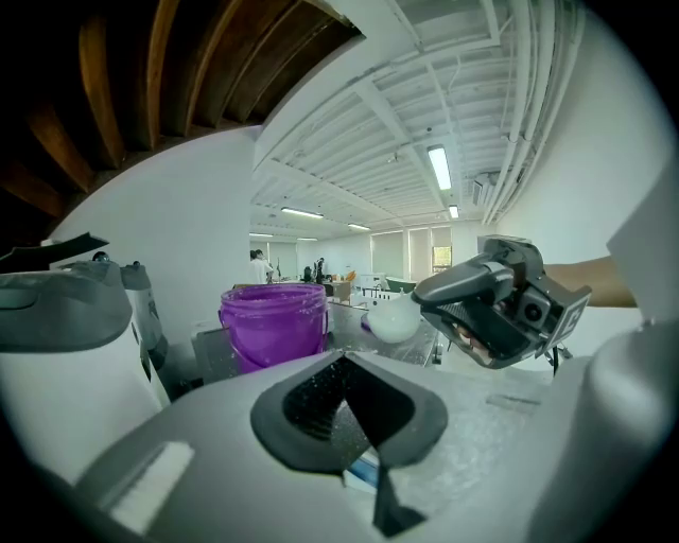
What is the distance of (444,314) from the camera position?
0.141 m

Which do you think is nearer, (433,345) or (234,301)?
(234,301)

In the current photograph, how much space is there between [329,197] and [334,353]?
3.867 metres

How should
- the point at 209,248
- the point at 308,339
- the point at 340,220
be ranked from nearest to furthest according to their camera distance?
the point at 308,339, the point at 209,248, the point at 340,220

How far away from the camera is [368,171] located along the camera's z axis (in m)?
2.419

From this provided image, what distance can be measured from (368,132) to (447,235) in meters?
3.898

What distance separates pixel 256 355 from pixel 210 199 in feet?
4.731

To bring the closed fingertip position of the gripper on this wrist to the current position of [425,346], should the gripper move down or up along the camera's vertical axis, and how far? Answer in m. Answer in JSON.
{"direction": "down", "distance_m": 0.124}

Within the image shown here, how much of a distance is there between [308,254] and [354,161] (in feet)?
11.621

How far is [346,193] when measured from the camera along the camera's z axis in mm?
3253

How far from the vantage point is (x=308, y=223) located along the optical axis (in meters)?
4.579

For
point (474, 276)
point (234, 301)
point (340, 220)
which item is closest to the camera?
point (474, 276)

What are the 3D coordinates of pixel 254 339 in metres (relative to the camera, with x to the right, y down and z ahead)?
(-0.106, 0.081, 0.175)

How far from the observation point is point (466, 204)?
10.439 feet

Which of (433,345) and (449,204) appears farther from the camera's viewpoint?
(449,204)

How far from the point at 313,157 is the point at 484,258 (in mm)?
2568

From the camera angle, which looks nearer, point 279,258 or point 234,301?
point 234,301

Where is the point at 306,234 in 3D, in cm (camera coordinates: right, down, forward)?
(-109.7, -125.3, 496.1)

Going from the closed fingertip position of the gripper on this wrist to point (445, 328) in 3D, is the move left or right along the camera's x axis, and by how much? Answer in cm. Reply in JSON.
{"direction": "right", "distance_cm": 10.1}

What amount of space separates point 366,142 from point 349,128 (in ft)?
1.090

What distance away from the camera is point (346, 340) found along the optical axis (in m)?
0.403

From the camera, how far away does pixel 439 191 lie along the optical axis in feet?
9.199

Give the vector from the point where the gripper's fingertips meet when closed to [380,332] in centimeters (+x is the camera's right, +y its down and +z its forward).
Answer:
(2.8, -0.1, 2.7)

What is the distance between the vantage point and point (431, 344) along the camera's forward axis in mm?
352

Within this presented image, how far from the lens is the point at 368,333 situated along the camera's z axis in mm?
443

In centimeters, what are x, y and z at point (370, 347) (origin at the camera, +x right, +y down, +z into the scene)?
(7.3, 17.7, 36.4)

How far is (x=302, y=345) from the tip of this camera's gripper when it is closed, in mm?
115
